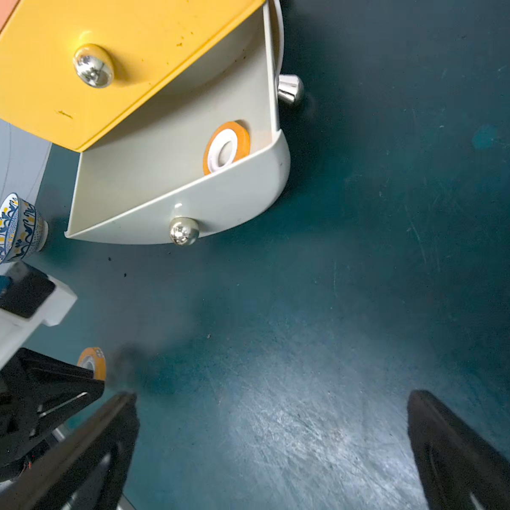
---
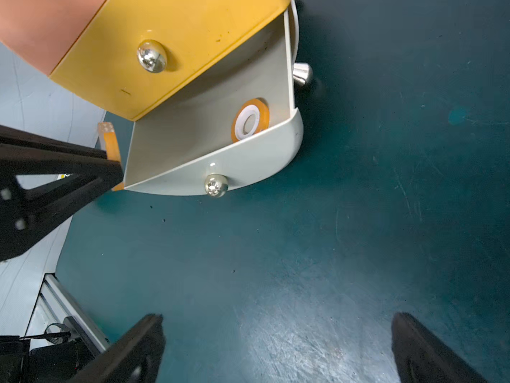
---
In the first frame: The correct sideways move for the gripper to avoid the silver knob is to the right.
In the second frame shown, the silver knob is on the left.
